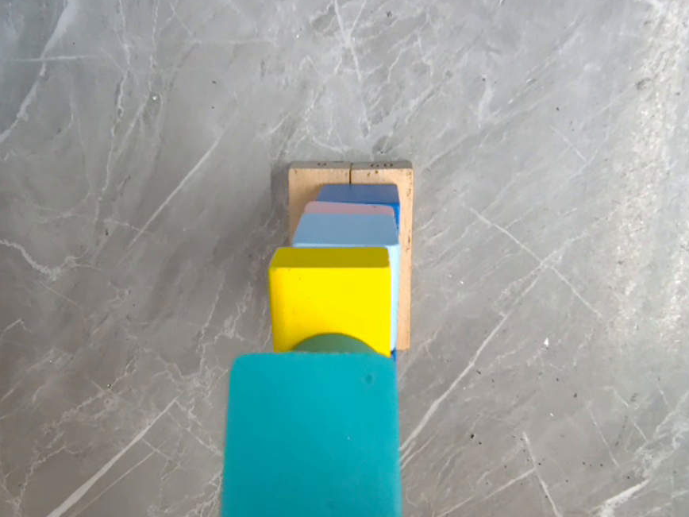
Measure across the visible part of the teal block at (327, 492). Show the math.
Actual size ~ 2.9 cm
Edge pixels: (222, 494), (400, 492)
Size in the image = sqrt((400 - 222)**2 + (494 - 492)**2) = 178 px
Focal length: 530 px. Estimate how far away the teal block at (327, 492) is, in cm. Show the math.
Distance = focal length * actual size / size in the image = 530 * 2.9 / 178 = 8.6 cm
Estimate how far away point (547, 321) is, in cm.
23.7
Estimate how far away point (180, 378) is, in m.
0.269
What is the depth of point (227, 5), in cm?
21.1
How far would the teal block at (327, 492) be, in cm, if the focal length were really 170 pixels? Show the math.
Distance = focal length * actual size / size in the image = 170 * 2.9 / 178 = 2.8 cm
